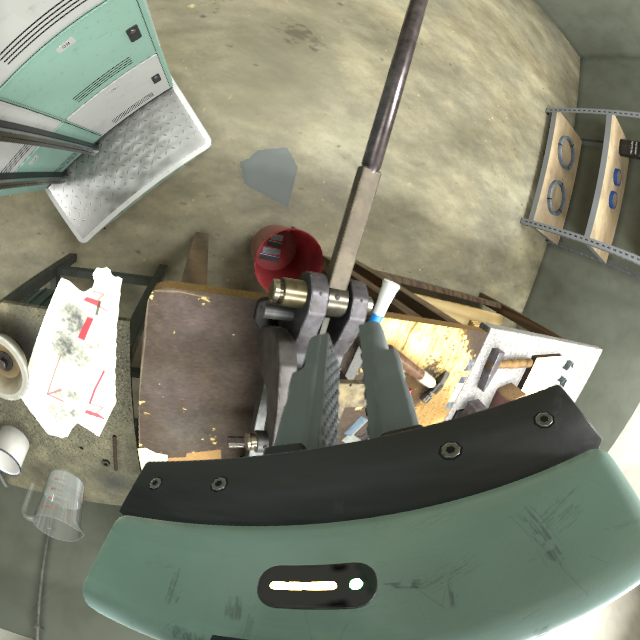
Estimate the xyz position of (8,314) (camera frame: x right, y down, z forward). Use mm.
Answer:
(-542, -10, 346)

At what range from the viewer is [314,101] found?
103.4 centimetres

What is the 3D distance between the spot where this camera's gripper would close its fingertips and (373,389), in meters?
0.054

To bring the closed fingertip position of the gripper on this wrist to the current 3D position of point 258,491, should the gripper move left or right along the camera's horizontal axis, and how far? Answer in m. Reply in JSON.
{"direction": "left", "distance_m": 0.027}

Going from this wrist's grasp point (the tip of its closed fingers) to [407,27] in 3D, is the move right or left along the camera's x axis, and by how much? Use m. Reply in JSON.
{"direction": "right", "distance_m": 0.085}

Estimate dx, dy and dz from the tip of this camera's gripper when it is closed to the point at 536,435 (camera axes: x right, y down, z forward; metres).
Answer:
(0.027, 0.010, -0.105)

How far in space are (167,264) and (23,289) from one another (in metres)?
0.598

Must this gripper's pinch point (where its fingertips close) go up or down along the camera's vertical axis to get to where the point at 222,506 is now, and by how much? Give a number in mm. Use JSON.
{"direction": "down", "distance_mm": 27}

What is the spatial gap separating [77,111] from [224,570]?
2.792 feet

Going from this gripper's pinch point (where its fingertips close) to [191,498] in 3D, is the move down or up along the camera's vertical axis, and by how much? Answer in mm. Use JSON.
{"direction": "down", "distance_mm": 28}

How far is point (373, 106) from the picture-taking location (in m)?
1.111

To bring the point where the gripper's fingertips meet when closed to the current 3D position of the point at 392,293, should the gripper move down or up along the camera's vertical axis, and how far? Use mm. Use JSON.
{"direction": "up", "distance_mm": 52}

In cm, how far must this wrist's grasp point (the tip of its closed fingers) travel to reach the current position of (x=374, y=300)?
80.1

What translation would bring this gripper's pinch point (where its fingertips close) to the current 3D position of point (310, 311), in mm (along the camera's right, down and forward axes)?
(-24, -21, 172)

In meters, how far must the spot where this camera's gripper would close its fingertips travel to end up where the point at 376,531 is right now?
0.112

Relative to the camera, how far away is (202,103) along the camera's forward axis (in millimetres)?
906

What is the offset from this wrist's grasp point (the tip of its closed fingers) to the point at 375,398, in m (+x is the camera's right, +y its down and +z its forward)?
(0.003, 0.012, -0.057)

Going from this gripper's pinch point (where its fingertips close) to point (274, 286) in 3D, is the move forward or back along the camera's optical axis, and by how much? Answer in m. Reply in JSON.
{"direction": "forward", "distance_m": 0.167}

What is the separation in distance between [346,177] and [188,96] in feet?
2.394

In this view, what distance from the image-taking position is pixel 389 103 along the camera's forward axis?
267 millimetres
